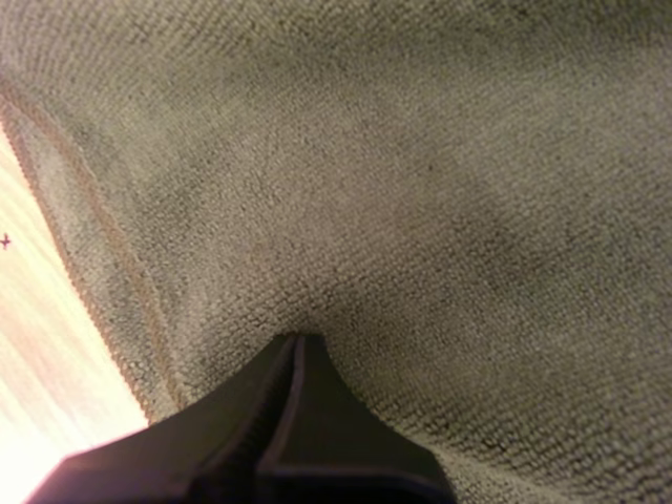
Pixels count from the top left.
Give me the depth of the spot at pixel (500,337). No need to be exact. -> Approx. 0.12 m.
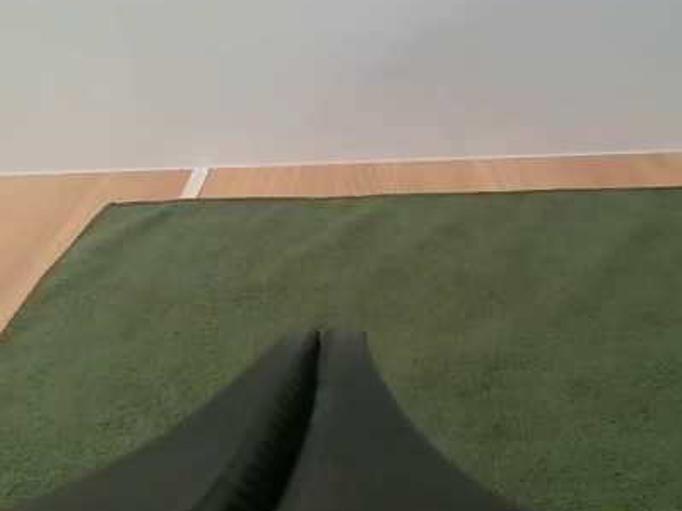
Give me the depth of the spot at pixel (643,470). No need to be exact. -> Approx. 0.26 m.
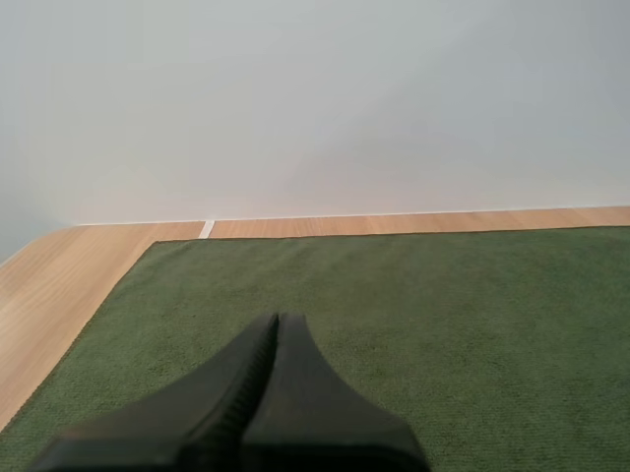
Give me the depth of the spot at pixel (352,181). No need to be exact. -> Approx. 0.47 m.
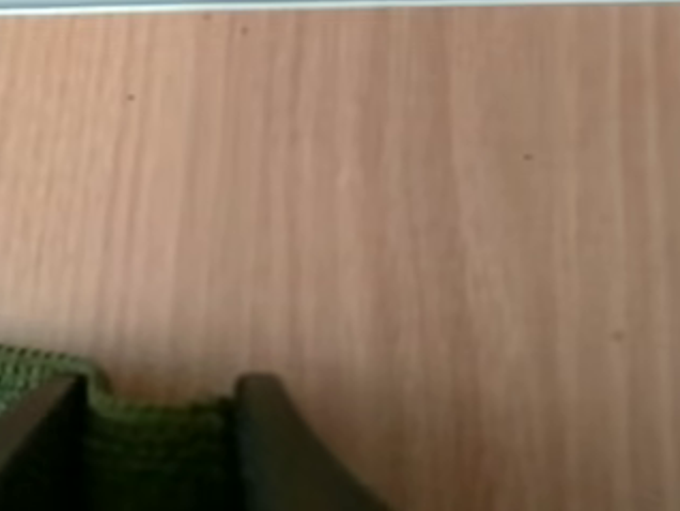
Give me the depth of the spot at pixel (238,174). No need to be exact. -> Approx. 0.13 m.
